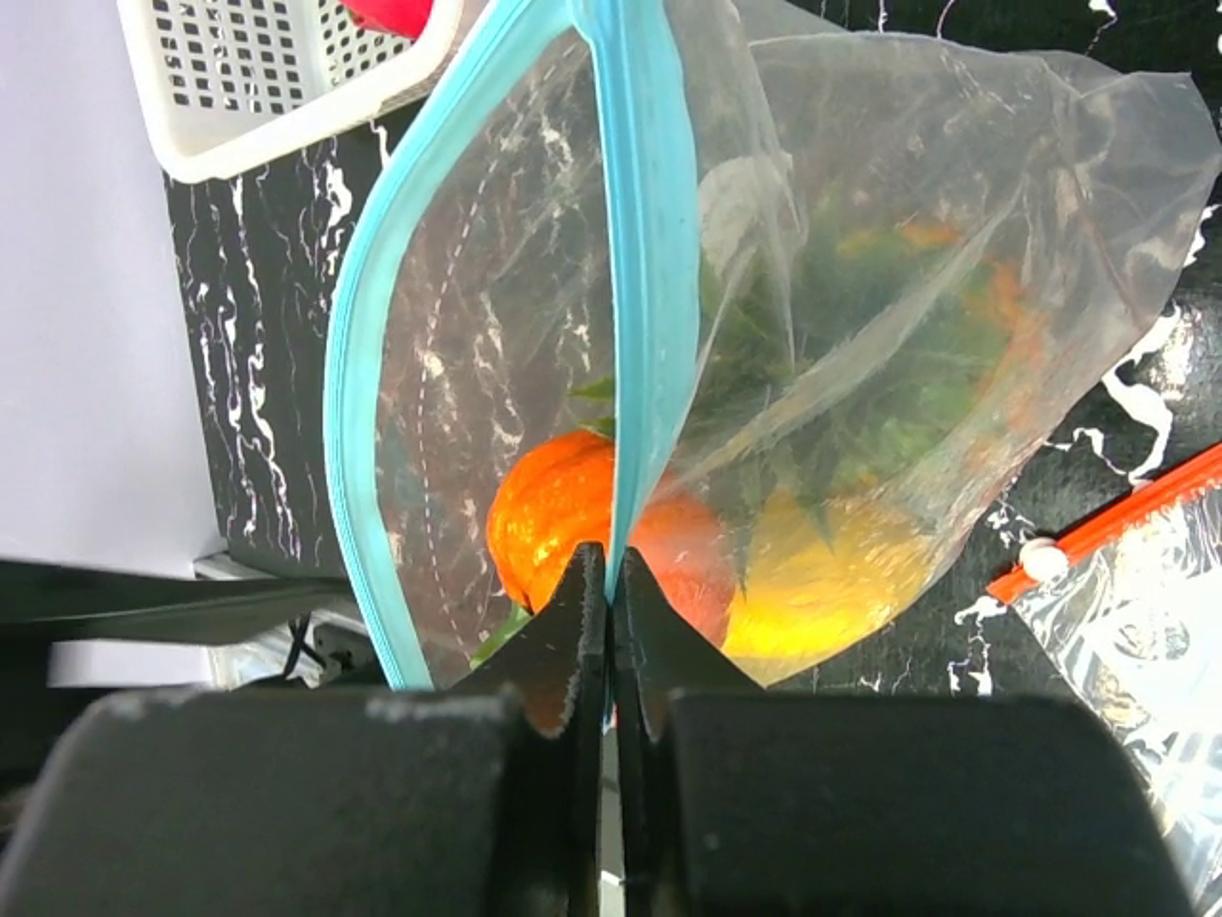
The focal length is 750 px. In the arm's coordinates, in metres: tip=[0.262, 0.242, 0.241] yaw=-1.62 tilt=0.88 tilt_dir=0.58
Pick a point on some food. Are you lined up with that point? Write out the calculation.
Food: at (554, 501)
Going straight down, the gripper lands at: (915, 425)
Error right in the picture ≈ -0.038 m
Error up in the picture ≈ 0.001 m
Picture right, in the arm's axes = (cos(yaw), sin(yaw)) = (cos(-1.62), sin(-1.62)) = (-0.049, -0.999)
Picture up, in the arm's axes = (-sin(yaw), cos(yaw)) = (0.999, -0.049)
Move = error right × picture right + error up × picture up = -0.038 × (-0.049, -0.999) + 0.001 × (0.999, -0.049) = (0.003, 0.038) m
Target = tip + move = (0.262, 0.242) + (0.003, 0.038) = (0.265, 0.280) m
Length of the move = √(0.003² + 0.038²) = 0.038 m
Lined up (within 0.02 m)? 0.038 ≥ 0.02, so no
